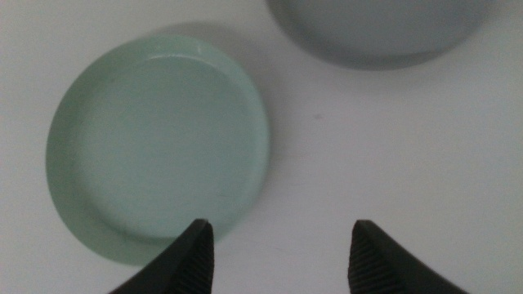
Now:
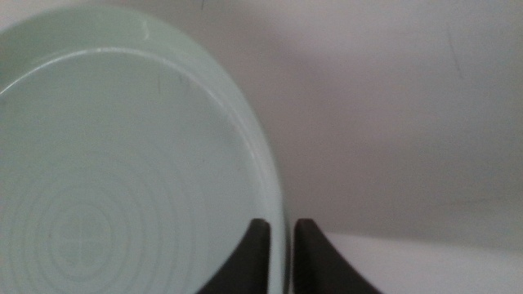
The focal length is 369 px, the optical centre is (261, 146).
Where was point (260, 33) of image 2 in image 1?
[103, 150]
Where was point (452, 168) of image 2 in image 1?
[194, 206]
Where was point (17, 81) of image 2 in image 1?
out of view
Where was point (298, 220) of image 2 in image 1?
on the gripper
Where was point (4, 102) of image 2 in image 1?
out of view
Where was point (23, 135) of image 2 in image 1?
out of view
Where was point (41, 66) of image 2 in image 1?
out of view
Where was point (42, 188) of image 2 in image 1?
out of view
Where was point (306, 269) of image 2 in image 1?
on the gripper
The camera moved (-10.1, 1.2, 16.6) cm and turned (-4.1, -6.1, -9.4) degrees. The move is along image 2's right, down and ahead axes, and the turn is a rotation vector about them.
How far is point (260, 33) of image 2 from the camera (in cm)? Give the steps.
In image 1: (103, 150)
Lens distortion: small
Corrected for the turn = (103, 150) rotated by (4.1, 6.1, 9.4) degrees = (150, 102)
Parallax in x = 150 - 260 = -110 px
Pixels from centre = 150 - 261 = -111 px
Depth = (focal length * move right - pixels from centre * move ahead) / parallax = (369 * (-10.1) - (-111) * 16.6) / (-110) = (-3726.9 - (-1842.6)) / (-110) = -1884.3 / (-110) = 17.1 cm
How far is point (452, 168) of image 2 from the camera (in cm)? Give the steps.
In image 1: (194, 206)
Lens distortion: small
Corrected for the turn = (194, 206) rotated by (4.1, 6.1, 9.4) degrees = (228, 170)
Parallax in x = 228 - 452 = -224 px
Pixels from centre = 228 - 261 = -33 px
Depth = (focal length * move right - pixels from centre * move ahead) / parallax = (369 * (-10.1) - (-33) * 16.6) / (-224) = (-3726.9 - (-547.8)) / (-224) = -3179.1 / (-224) = 14.2 cm
